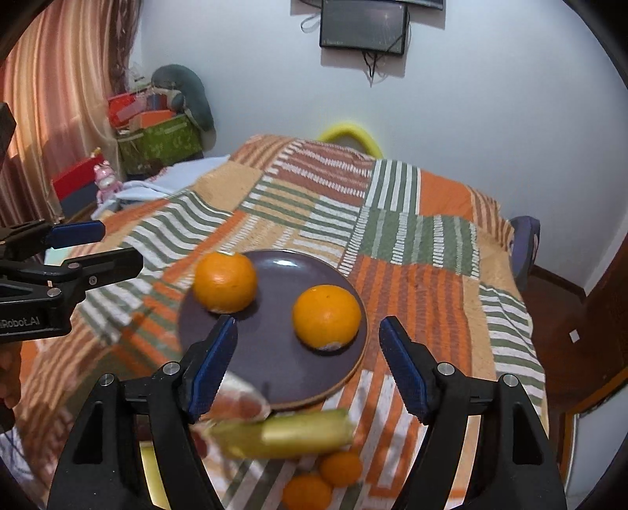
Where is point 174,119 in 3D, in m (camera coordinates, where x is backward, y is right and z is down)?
(-1.136, -0.807, -0.860)

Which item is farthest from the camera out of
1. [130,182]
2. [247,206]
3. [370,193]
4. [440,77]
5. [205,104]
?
[205,104]

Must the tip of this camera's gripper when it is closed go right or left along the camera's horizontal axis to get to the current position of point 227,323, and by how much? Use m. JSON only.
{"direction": "left", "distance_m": 0.035}

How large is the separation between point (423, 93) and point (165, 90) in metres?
1.46

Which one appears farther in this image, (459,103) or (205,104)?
(205,104)

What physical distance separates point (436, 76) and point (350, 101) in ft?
1.50

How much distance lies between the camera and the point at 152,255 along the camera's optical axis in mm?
292

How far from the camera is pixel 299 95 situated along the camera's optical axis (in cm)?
106.6

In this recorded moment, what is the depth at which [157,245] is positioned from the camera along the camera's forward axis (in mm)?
304

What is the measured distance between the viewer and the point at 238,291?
0.22m

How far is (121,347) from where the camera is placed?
0.659ft

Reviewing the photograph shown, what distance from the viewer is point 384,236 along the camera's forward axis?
380mm

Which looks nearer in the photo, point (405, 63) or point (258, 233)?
point (258, 233)

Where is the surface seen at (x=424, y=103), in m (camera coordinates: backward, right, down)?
(-0.870, 0.557, -0.739)

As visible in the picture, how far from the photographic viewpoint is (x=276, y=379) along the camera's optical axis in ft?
0.64

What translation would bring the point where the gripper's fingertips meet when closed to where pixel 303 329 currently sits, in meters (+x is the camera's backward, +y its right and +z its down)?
(-0.078, -0.004, 0.025)

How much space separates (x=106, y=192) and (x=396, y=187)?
977mm

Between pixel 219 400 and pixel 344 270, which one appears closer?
pixel 219 400

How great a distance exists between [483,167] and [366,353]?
1.23 metres

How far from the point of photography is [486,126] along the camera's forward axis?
794 millimetres

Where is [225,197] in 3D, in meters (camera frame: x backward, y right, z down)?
(-0.416, -0.149, -0.114)

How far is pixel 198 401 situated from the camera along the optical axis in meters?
0.06

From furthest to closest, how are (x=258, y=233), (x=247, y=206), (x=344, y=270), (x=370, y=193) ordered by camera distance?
(x=370, y=193)
(x=247, y=206)
(x=258, y=233)
(x=344, y=270)

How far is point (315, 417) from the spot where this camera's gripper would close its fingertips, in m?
0.09

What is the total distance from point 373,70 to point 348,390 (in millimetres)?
1243

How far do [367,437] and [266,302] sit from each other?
173mm

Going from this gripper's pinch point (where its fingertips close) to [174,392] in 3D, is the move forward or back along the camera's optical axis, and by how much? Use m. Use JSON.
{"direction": "back", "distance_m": 0.071}
